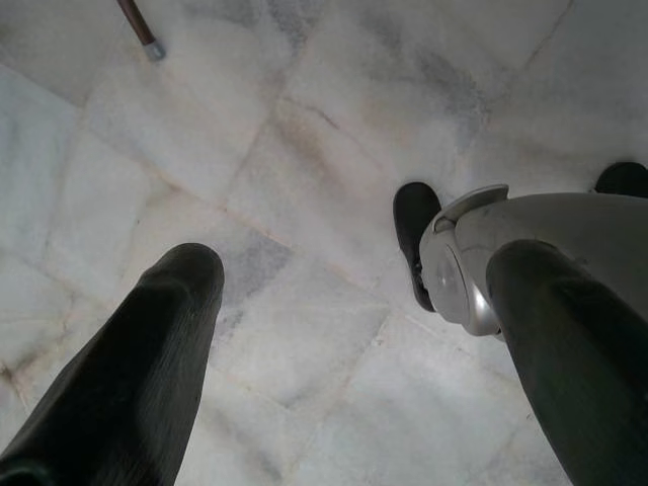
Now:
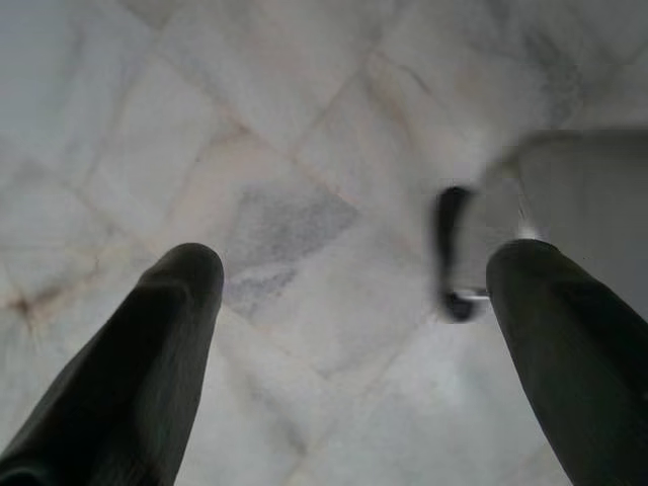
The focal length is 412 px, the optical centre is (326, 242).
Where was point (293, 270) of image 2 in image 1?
[240, 312]
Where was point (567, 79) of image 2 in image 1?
[468, 95]
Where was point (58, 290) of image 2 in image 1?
[36, 356]
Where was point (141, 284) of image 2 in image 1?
on the gripper
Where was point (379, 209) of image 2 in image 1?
[309, 244]
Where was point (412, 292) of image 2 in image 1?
[353, 318]
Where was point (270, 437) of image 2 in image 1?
[246, 467]
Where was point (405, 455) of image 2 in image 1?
[372, 470]
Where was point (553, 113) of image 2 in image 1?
[460, 130]
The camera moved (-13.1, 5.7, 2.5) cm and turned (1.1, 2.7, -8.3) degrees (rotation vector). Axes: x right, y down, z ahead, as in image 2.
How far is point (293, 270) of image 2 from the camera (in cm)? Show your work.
Match in image 1: (240, 312)
Lens distortion: small
Without the rotation = (240, 312) rotated by (-1.1, -2.7, 8.3) degrees = (209, 306)
Shift in x = 209 - 293 = -84 px
Pixels from centre = 209 - 326 = -117 px
Depth = (focal length × move right - pixels from centre × move ahead) / shift = (412 × (-13.1) - (-117) × 2.5) / (-84) = (-5397.2 - (-292.5)) / (-84) = -5104.7 / (-84) = 60.8 cm
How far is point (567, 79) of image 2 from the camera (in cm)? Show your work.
Match in image 1: (468, 95)
Lens distortion: small
Without the rotation = (468, 95) rotated by (-1.1, -2.7, 8.3) degrees = (464, 126)
Shift in x = 464 - 567 = -103 px
Pixels from centre = 464 - 326 = 138 px
Depth = (focal length × move right - pixels from centre × move ahead) / shift = (412 × (-13.1) - 138 × 2.5) / (-103) = (-5397.2 - 345) / (-103) = -5742.2 / (-103) = 55.7 cm
